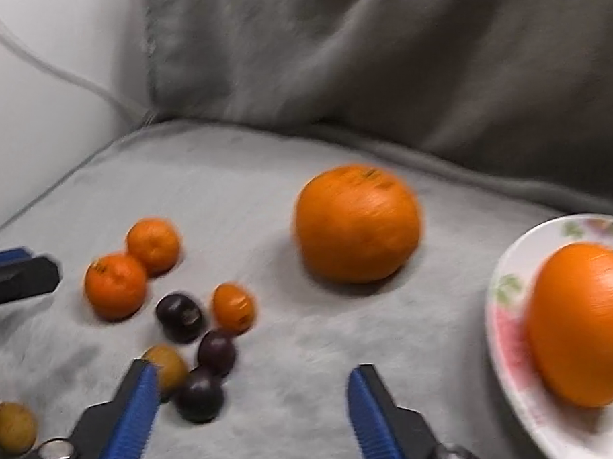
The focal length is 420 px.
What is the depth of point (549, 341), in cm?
13.6
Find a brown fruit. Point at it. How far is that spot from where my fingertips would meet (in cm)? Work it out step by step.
Where the fingertips would meet: pixel (252, 379), depth ~ 12.9 cm
Brown fruit: pixel (169, 366), depth ~ 19.3 cm
Forward = object depth - fingertip depth = 19.3 - 12.9 = 6.4 cm
Right of the fingertips ~ -3.9 cm
Down from the fingertips ~ 1.2 cm
Total distance = sqrt(forward**2 + right**2 + down**2) = sqrt(6.4**2 + (-3.9)**2 + 1.2**2) = 7.6 cm
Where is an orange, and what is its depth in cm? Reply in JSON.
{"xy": [589, 326], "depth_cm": 11.8}
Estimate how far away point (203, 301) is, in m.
0.24
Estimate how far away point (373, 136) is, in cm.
33.6
